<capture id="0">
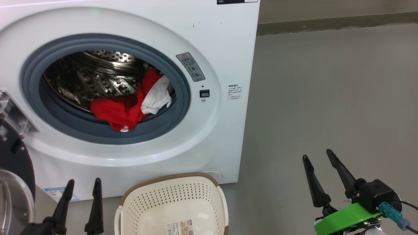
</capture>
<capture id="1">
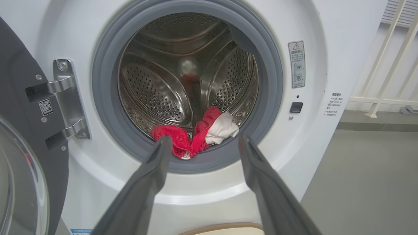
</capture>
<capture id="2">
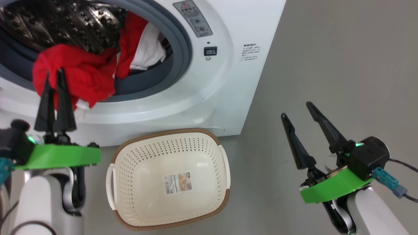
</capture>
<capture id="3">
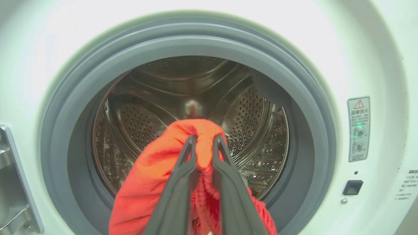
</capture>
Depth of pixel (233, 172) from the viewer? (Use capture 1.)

Roughly 39.6 cm.

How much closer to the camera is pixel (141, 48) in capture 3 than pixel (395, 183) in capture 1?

66.9 cm.

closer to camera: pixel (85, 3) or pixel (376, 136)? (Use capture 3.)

Pixel (85, 3).

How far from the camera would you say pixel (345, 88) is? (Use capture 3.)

Roughly 16.8 cm.

